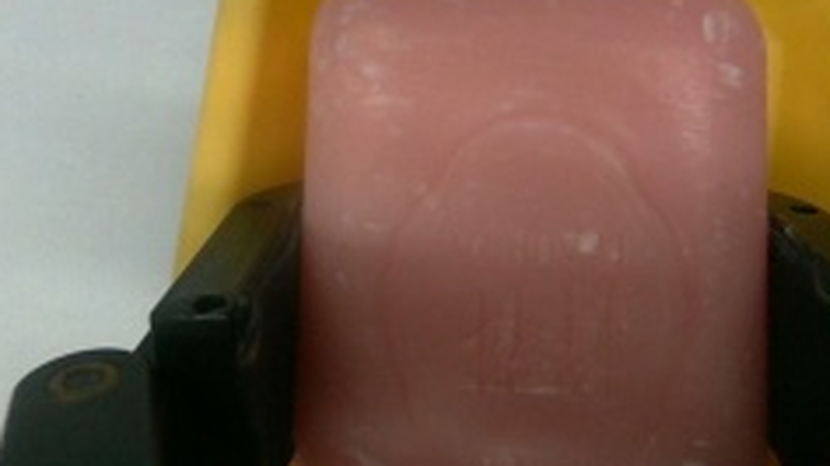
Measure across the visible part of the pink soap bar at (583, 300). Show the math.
Actual span ≈ 4.5 cm
Opposite edges: (301, 298), (760, 302)
Span in the image = √((760 - 301)² + (302 - 298)²) = 459 px
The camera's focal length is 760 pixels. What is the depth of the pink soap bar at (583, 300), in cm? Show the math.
Distance = focal length × actual span / span in the image = 760 × 4.5 / 459 = 7.5 cm
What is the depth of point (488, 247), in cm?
7.0
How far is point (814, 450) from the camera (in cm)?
7.3
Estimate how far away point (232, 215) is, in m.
0.090
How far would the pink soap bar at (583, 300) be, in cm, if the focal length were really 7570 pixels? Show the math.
Distance = focal length × actual span / span in the image = 7570 × 4.5 / 459 = 74.2 cm
